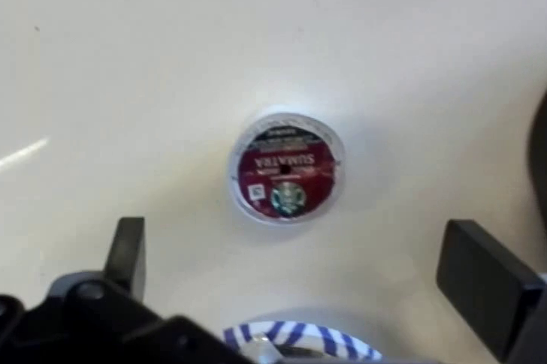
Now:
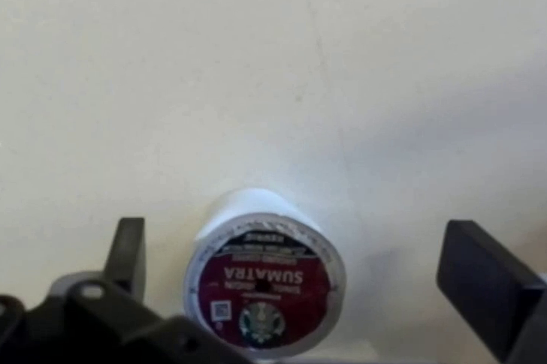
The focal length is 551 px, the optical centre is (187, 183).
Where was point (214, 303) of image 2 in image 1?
[251, 187]
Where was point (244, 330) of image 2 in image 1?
[276, 205]
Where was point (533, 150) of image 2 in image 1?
[493, 42]
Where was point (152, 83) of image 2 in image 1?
[184, 34]
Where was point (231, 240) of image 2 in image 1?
[257, 137]
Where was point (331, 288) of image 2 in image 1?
[336, 163]
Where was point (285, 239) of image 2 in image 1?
[297, 130]
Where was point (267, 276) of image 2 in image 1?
[287, 161]
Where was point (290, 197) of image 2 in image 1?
[303, 108]
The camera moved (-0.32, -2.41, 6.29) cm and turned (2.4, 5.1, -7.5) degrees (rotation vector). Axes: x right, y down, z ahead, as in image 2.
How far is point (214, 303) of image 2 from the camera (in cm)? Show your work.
Same point in image 1: (251, 187)
Lens distortion: small
Without the rotation = (251, 187) rotated by (-2.4, -5.1, 7.5) degrees = (199, 215)
Disparity in y = 215 - 303 = -88 px
Pixels from centre = 215 - 183 = 32 px
Depth = (focal length * move down - pixels from centre * move ahead) / disparity = (551 * (-2.41) - 32 * 6.29) / (-88) = (-1327.91 - 201.28) / (-88) = -1529.19 / (-88) = 17.4 cm
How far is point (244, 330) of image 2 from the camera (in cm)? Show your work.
Same point in image 1: (276, 205)
Lens distortion: small
Without the rotation = (276, 205) rotated by (-2.4, -5.1, 7.5) degrees = (221, 236)
Disparity in y = 236 - 330 = -94 px
Pixels from centre = 236 - 183 = 53 px
Depth = (focal length * move down - pixels from centre * move ahead) / disparity = (551 * (-2.41) - 53 * 6.29) / (-94) = (-1327.91 - 333.37) / (-94) = -1661.28 / (-94) = 17.7 cm
